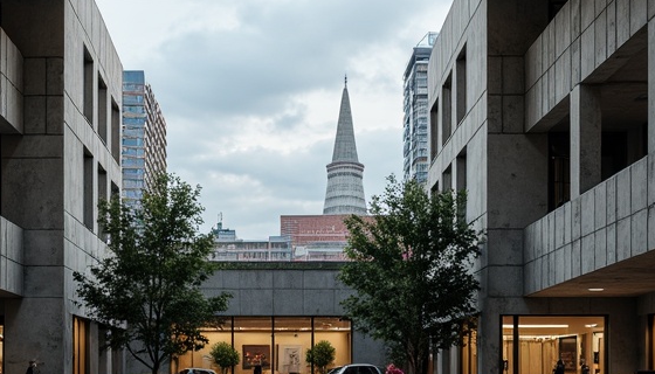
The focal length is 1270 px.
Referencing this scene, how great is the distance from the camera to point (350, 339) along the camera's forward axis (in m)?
61.5

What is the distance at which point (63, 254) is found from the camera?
42.5 meters

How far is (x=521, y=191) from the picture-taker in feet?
139

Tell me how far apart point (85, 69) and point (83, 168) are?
13.4 feet

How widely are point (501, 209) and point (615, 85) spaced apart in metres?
8.48

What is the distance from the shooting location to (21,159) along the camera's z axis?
42172 mm

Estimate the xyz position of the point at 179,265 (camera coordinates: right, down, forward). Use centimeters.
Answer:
(-533, 283, 4576)

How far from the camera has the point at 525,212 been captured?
139ft

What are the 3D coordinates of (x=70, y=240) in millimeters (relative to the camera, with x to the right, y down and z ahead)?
(-8972, 1857, 44217)

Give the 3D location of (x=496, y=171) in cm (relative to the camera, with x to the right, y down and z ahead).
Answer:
(556, -54, 4238)

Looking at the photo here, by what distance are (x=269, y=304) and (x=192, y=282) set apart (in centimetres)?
1469

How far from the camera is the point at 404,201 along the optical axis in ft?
148

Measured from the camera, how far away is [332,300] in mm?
61545

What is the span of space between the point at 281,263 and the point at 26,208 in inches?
847

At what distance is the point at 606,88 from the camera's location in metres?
35.2

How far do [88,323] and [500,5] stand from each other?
2057cm

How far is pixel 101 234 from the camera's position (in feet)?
166
